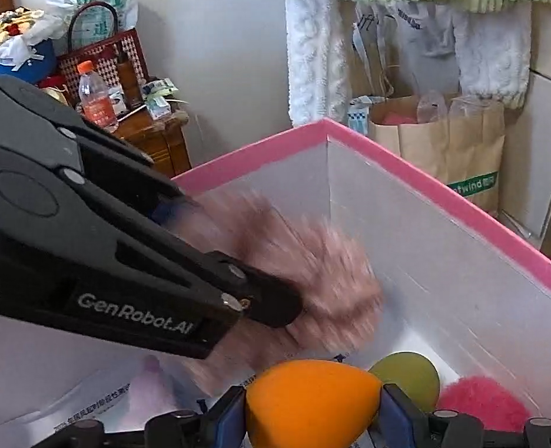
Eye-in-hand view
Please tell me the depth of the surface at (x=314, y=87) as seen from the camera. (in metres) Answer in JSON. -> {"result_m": 0.793}
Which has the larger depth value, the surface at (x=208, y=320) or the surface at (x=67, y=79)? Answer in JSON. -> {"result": "surface at (x=67, y=79)"}
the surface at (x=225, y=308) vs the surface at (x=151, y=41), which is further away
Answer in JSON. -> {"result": "surface at (x=151, y=41)"}
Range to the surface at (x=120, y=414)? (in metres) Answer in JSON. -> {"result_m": 0.231}
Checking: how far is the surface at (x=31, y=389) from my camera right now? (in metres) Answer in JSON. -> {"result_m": 0.222}
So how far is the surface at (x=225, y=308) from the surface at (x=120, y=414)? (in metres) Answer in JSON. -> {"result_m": 0.168}
